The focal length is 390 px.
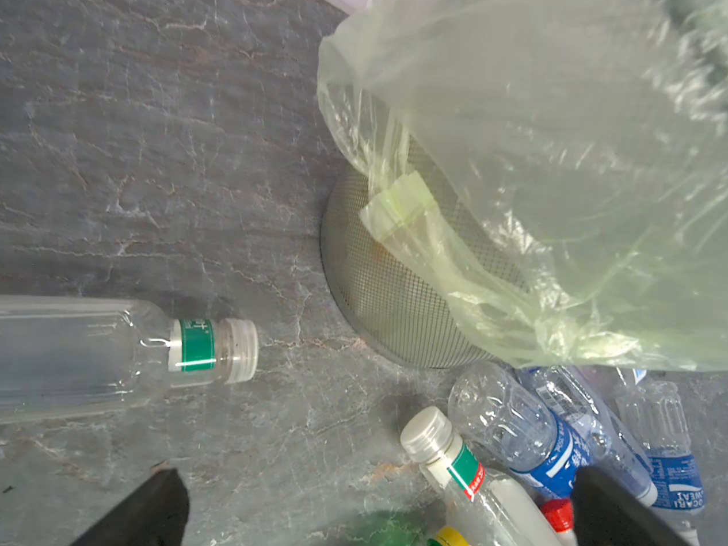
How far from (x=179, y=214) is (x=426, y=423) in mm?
245

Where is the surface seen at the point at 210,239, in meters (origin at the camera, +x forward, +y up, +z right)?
(0.309, 0.025, -0.121)

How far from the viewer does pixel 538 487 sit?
33.7cm

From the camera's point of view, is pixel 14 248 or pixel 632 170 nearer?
pixel 632 170

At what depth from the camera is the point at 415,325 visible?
0.279 metres

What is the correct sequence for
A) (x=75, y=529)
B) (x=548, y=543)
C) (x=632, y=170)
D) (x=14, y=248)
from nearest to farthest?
(x=632, y=170) < (x=75, y=529) < (x=14, y=248) < (x=548, y=543)

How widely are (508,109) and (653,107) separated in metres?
0.039

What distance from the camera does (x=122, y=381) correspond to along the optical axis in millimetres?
212

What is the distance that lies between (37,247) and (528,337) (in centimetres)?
30.3

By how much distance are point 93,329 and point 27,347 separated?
1.08 inches

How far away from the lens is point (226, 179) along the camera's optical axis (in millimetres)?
331

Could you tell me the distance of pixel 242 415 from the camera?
0.281 meters

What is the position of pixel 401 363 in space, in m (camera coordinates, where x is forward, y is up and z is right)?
(0.350, -0.076, 0.035)

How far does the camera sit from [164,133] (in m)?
0.319

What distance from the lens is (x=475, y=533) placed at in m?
0.287

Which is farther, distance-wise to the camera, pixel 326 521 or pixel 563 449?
pixel 563 449

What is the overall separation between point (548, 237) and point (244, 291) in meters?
0.237

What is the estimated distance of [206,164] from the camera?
32.7cm

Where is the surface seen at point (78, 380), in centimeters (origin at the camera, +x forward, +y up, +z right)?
(20.1, -5.1, -14.5)

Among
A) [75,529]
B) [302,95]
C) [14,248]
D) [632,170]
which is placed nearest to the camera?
[632,170]

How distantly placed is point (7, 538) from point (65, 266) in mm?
146

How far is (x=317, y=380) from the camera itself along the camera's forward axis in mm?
314
